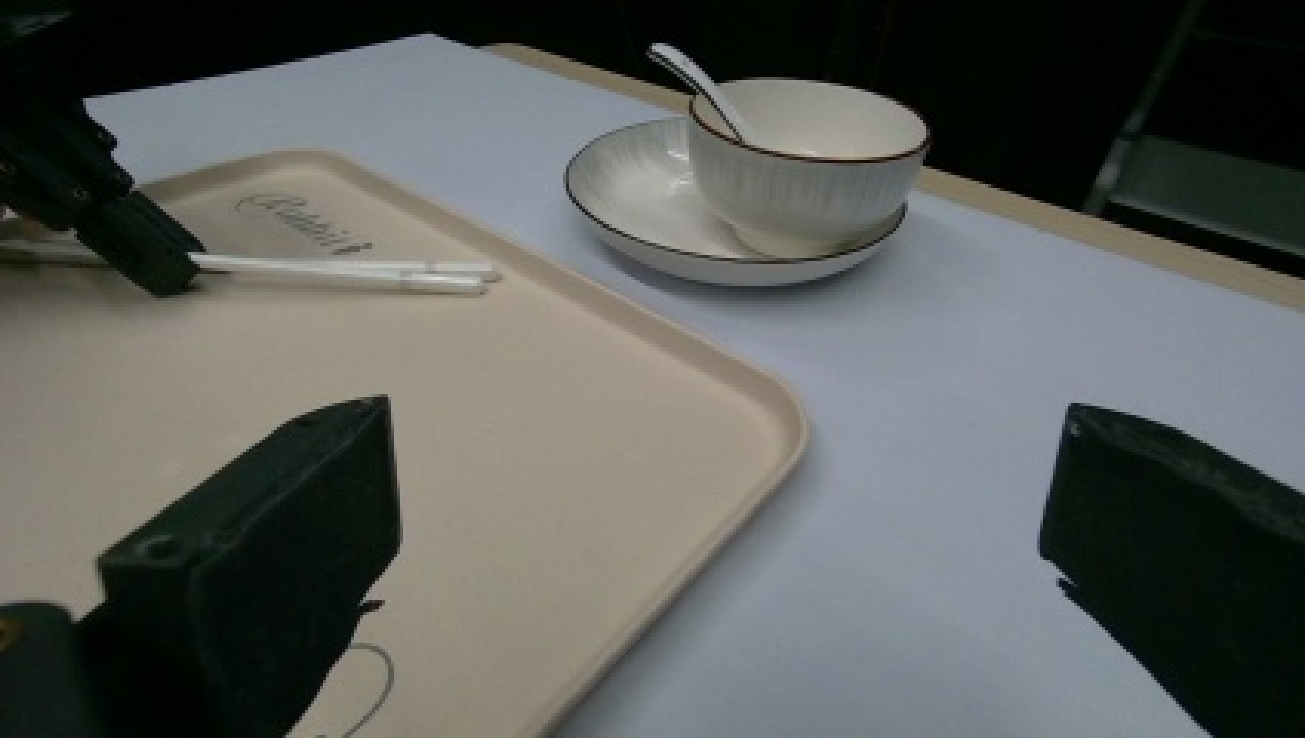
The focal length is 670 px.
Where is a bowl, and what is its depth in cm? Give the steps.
Pixel: (807, 186)
Edge pixels: (694, 167), (921, 167)
Size in the image = 921 - 694 = 227 px
Physical size ~ 10.1 cm
Distance = focal length * physical size / size in the image = 670 * 10.1 / 227 = 29.8 cm
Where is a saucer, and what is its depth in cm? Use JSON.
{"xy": [632, 192], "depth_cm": 38.2}
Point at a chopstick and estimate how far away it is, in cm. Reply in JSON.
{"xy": [438, 278], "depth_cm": 31.4}
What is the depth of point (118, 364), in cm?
27.1
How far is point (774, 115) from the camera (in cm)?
35.7
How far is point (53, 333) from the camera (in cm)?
28.5
